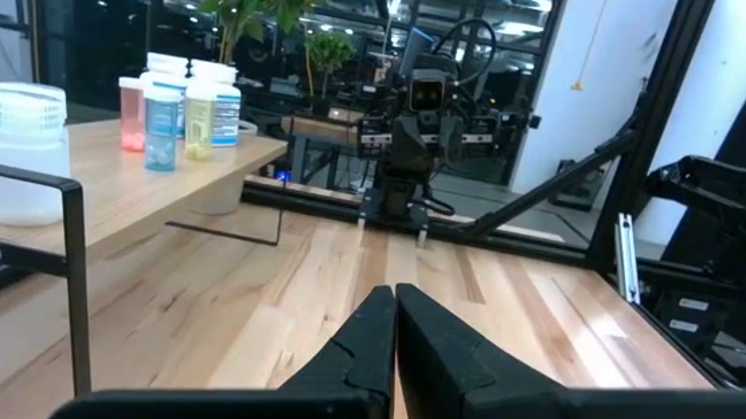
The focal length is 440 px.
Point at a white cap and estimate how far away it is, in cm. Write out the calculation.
Location: (18, 112)
Edges: (17, 135), (23, 92)
Size in the image = √((23 - 17)² + (135 - 92)²) = 43 px
Physical size ≈ 2.2 cm
Distance = focal length · physical size / size in the image = 440 · 2.2 / 43 = 22.5 cm
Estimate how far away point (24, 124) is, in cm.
21.6
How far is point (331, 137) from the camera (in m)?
2.120
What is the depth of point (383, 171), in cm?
74.8
